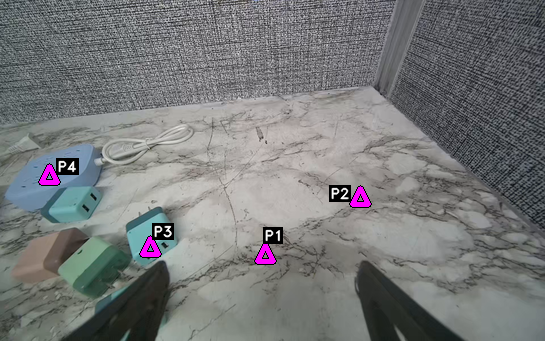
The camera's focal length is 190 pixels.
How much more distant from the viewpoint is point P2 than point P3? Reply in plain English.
Taking point P3 as the reference, point P2 is farther away by 54 mm.
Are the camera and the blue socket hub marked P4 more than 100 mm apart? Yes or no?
Yes.
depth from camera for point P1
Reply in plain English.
The distance between the camera and point P1 comes out to 210 mm.
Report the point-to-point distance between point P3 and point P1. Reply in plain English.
The direct distance between point P3 and point P1 works out to 121 mm.
